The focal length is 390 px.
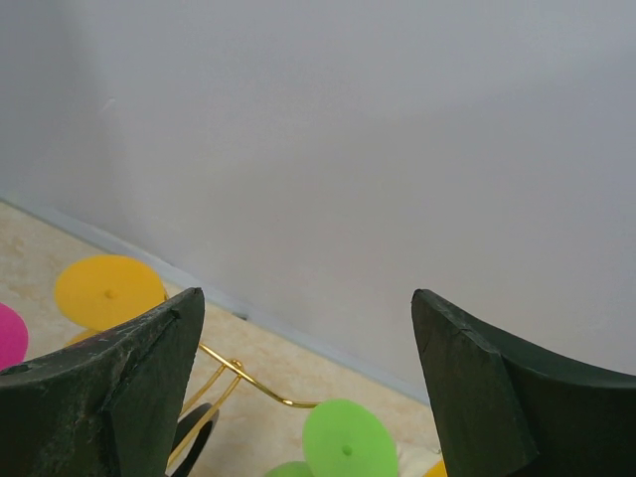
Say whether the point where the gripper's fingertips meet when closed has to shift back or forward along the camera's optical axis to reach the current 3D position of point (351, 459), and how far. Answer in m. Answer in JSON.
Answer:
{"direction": "forward", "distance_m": 0.120}

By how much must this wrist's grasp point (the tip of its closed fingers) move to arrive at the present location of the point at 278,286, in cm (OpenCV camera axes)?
(-6.1, 5.5, 50.1)

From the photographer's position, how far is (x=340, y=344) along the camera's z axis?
676 mm

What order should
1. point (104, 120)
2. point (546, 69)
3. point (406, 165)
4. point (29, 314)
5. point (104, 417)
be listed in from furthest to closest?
point (104, 120)
point (29, 314)
point (406, 165)
point (546, 69)
point (104, 417)

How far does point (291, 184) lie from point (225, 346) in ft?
0.90

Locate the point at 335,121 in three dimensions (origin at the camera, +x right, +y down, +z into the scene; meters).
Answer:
(0.022, -0.151, 0.489)

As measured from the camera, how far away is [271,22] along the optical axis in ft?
1.48

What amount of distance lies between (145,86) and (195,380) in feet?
1.36

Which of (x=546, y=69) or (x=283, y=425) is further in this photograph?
(x=283, y=425)

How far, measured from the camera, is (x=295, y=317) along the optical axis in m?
0.67

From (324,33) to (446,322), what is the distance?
422 mm

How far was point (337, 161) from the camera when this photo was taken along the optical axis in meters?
0.52

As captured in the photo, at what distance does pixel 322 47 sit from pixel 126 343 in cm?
43.9

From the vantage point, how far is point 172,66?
508mm

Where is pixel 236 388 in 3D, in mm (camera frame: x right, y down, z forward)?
(-118, 211, 559)

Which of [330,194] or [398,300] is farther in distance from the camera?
[398,300]

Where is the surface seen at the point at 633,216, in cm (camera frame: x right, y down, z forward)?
(37.0, -3.0, 45.1)

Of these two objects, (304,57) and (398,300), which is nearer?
(304,57)

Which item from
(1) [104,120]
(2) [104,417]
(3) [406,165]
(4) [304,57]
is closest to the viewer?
(2) [104,417]

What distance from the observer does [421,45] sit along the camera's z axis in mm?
421

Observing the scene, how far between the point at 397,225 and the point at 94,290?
376 mm

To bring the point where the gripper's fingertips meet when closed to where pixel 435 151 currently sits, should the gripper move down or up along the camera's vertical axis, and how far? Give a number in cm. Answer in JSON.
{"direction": "up", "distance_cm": 13.0}

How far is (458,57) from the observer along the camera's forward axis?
41.8 cm

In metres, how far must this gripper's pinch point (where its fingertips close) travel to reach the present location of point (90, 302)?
0.21

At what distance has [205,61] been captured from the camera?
1.620 ft

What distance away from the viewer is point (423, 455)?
1.774 feet

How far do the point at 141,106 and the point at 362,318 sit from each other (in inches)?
18.15
